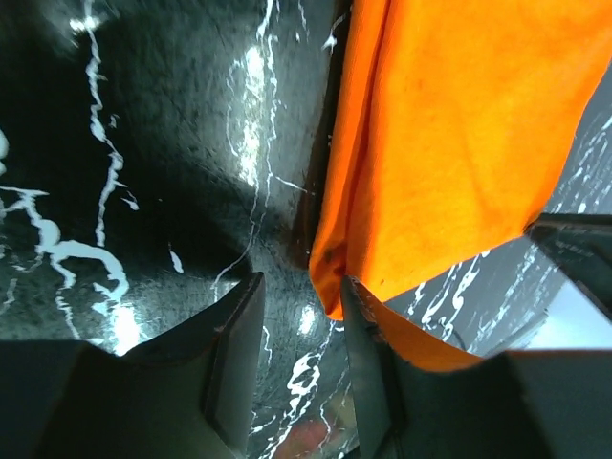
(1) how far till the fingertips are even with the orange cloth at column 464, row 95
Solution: 5.5 cm forward.
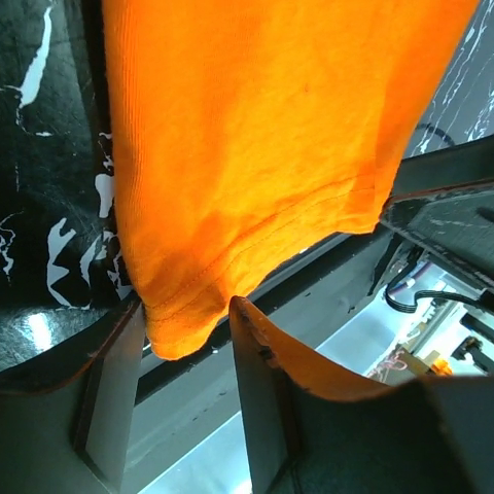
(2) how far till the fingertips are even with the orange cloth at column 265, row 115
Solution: 3.0 cm forward.
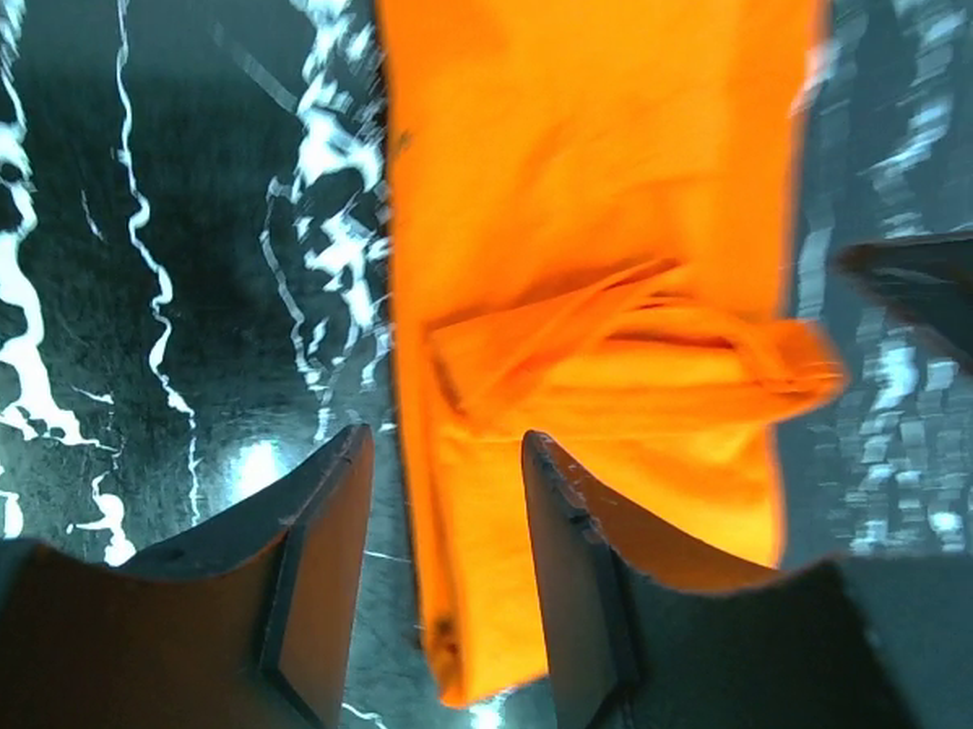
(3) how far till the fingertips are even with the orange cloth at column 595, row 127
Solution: 14.6 cm forward.
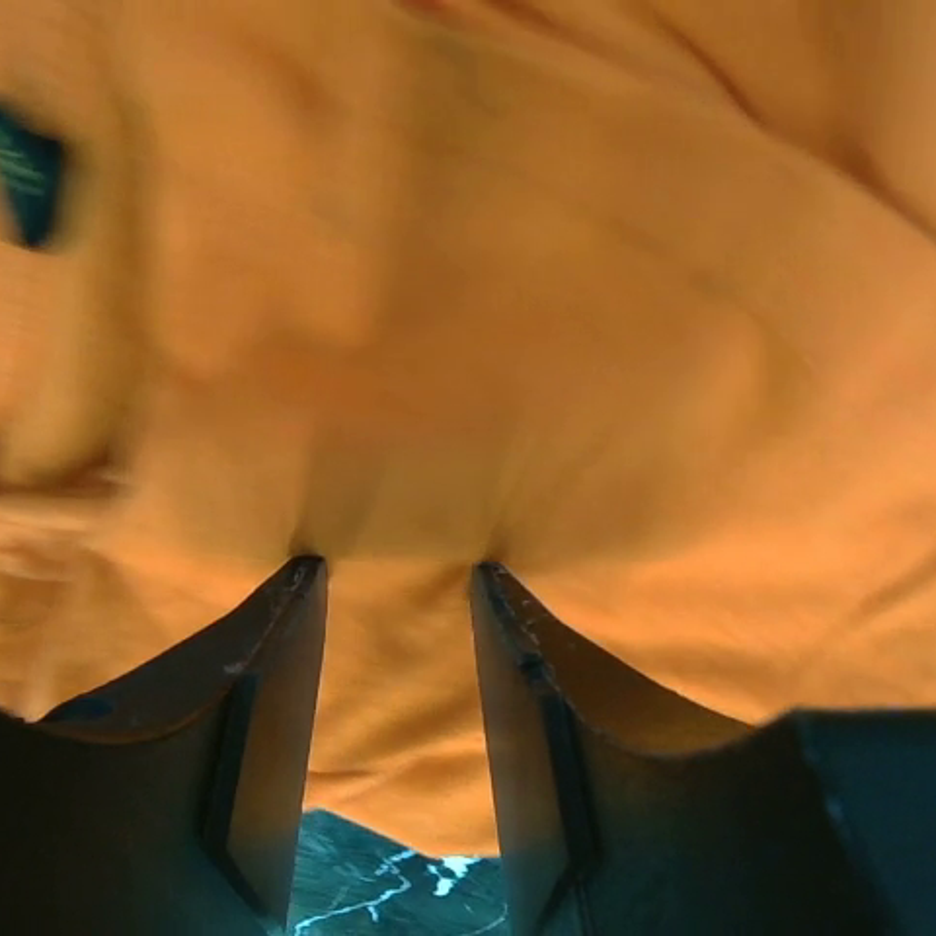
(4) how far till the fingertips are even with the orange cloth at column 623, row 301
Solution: 1.7 cm forward.
